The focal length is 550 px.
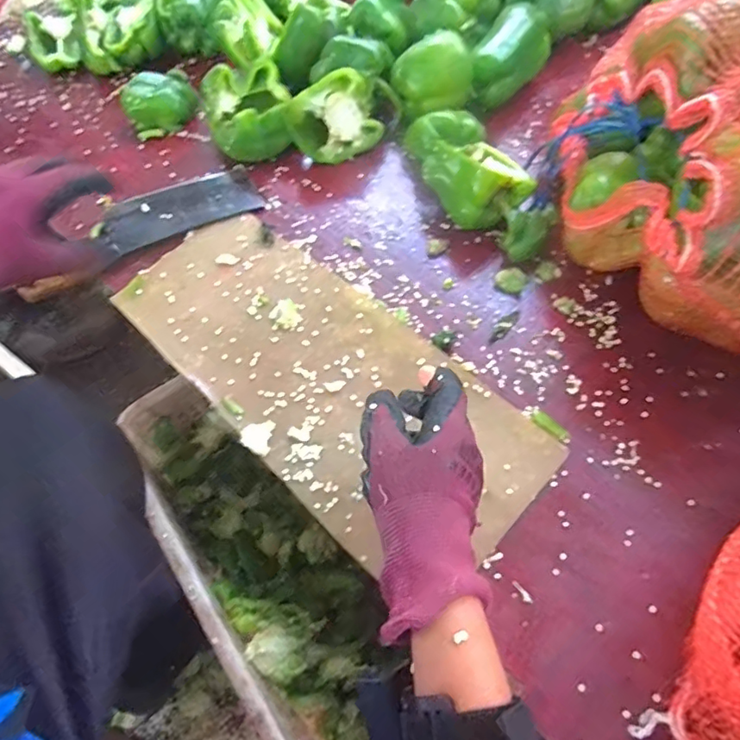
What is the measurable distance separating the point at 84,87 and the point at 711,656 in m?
0.852

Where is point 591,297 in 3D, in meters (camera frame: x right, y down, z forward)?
(0.215, -0.071, 0.529)

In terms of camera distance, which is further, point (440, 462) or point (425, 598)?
point (440, 462)

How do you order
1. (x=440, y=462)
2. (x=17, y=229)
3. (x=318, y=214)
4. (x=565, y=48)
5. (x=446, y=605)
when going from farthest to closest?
(x=565, y=48)
(x=318, y=214)
(x=17, y=229)
(x=440, y=462)
(x=446, y=605)

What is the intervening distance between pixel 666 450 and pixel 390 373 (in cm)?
24.2

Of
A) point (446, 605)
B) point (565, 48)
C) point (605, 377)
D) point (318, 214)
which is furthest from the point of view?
point (565, 48)

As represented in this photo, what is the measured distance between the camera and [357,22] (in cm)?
62.5

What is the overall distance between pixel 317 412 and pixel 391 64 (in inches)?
16.01

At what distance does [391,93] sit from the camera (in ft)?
2.064

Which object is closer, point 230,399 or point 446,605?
point 446,605

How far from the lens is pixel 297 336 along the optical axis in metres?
0.520

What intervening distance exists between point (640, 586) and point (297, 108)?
21.50 inches

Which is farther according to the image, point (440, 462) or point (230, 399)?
point (230, 399)

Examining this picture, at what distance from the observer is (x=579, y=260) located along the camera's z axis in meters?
0.532

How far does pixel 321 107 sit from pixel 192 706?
72.5 cm

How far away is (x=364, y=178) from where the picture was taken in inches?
24.64

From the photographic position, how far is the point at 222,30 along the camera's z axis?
609 millimetres

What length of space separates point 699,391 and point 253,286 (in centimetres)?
42.3

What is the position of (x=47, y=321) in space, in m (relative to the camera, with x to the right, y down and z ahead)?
(-0.501, -0.076, 0.848)

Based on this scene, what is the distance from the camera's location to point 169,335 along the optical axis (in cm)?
52.5

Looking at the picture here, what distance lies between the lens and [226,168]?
0.622m

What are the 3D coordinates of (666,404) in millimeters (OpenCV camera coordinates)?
(258, 30, 475)

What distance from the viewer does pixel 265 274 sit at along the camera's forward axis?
553mm
